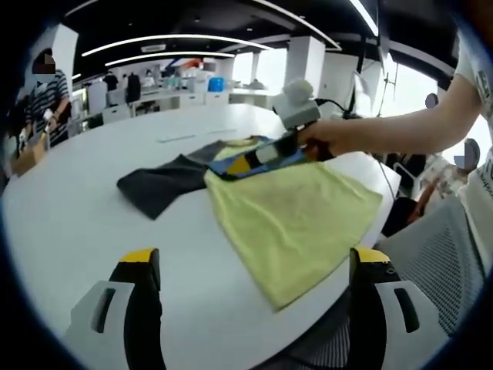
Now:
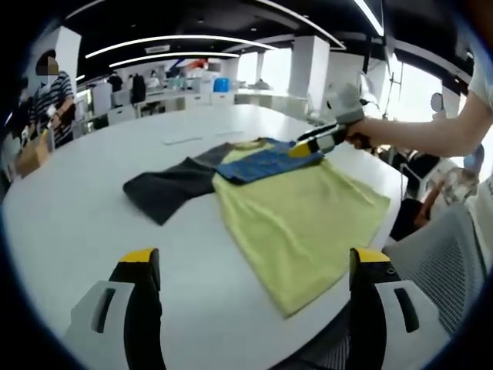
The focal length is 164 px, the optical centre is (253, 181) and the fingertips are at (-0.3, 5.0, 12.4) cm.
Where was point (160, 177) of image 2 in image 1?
[154, 173]
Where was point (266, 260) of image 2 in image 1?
[257, 253]
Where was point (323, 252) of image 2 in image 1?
[313, 246]
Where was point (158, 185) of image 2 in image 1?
[151, 181]
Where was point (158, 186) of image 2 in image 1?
[151, 182]
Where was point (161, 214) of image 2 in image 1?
[154, 209]
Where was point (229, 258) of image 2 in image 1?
[220, 252]
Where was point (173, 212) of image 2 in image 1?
[166, 207]
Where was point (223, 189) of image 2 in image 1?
[215, 185]
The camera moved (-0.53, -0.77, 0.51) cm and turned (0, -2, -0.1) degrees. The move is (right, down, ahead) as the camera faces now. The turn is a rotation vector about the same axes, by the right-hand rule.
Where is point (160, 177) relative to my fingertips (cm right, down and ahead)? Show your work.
Match in image 1: (154, 173)
Lens distortion: too large to triangulate
Depth by eye ~ 30.1 cm
Right of the camera ~ -19.3 cm
Down from the camera ~ -0.9 cm
From the fingertips = (right, down, depth) - fingertips = (-19.3, -0.9, 30.1) - (-0.3, 5.0, 12.4) = (-19.0, -5.9, 17.7) cm
Between the fingers? no
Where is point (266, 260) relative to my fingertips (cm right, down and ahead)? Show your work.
Match in image 1: (257, 253)
Lens distortion: small
Without the rotation = (257, 253) rotated by (0, 2, 0.1) degrees = (263, 253)
Shift in y = 253 - 260 = -7 px, too small to triangulate
Depth by eye ~ 19.1 cm
Right of the camera ~ 1.7 cm
Down from the camera ~ 9.9 cm
From the fingertips = (right, down, depth) - fingertips = (1.7, 9.9, 19.1) - (-0.3, 5.0, 12.4) = (2.0, 4.9, 6.7) cm
Between the fingers? no
